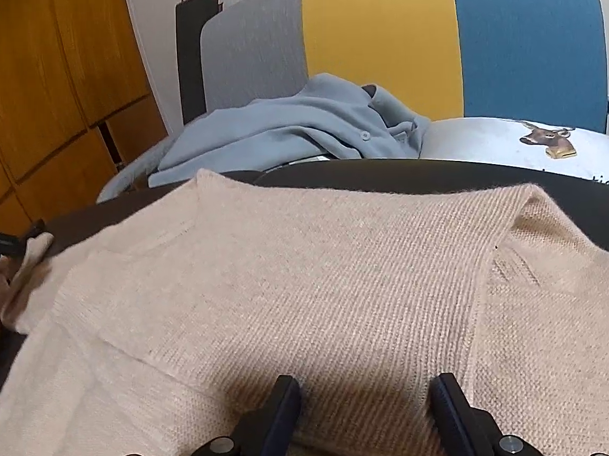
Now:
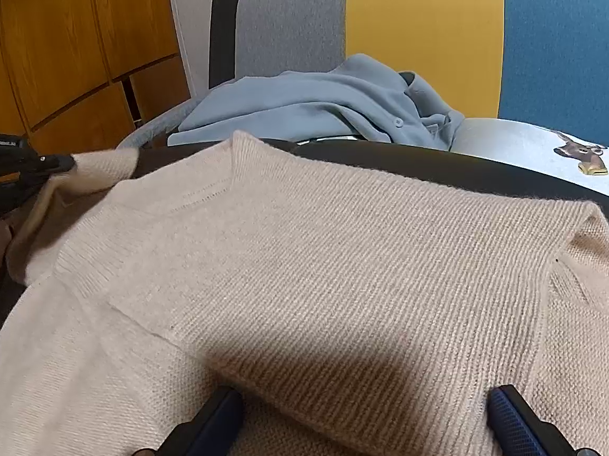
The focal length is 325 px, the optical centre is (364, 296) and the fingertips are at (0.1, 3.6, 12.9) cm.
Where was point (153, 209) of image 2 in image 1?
[133, 250]
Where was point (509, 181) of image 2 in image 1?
[468, 179]
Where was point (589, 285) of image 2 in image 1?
[539, 267]
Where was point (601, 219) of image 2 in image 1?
[545, 199]
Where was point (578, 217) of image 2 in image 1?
[516, 202]
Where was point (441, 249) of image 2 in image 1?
[378, 253]
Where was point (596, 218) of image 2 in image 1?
[539, 199]
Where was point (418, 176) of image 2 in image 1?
[362, 188]
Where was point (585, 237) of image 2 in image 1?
[532, 220]
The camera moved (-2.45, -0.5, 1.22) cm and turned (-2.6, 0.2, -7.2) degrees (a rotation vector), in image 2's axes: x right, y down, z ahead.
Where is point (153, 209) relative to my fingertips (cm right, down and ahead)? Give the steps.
Same point in image 1: (133, 250)
Lens distortion: too large to triangulate
Depth ≈ 20.5 cm
Right of the camera ≈ -16.3 cm
Down from the camera ≈ -6.7 cm
From the fingertips = (right, down, depth) - fingertips = (-16.3, -6.7, 20.5) - (0.1, 3.6, 12.9) = (-16.4, -10.3, 7.6) cm
Is that point where the fingertips would close? no
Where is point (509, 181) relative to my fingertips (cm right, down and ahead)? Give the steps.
Same point in image 1: (468, 179)
Lens distortion: too large to triangulate
Depth ≈ 24.3 cm
Right of the camera ≈ 12.3 cm
Down from the camera ≈ -9.7 cm
From the fingertips = (right, down, depth) - fingertips = (12.3, -9.7, 24.3) - (0.1, 3.6, 12.9) = (12.2, -13.3, 11.4) cm
Is that point where the fingertips would close? no
